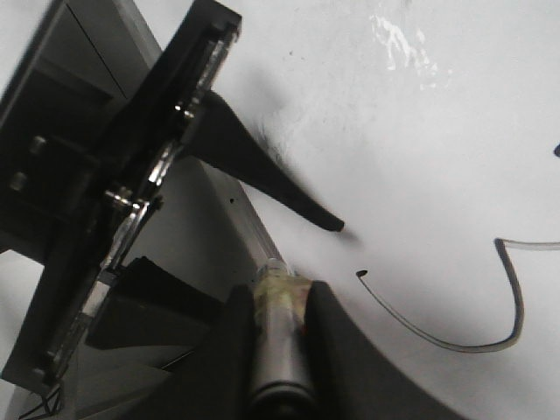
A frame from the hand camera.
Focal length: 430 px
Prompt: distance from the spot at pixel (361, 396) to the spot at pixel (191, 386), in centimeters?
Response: about 2.7 centimeters

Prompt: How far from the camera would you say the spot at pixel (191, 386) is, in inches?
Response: about 2.7 inches

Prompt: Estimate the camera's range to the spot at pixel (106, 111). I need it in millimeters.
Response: about 145 millimeters

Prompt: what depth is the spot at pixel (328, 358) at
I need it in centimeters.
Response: about 7.9 centimeters

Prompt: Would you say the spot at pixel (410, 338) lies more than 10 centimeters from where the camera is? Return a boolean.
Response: true

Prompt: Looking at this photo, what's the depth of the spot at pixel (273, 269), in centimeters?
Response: about 15.4 centimeters

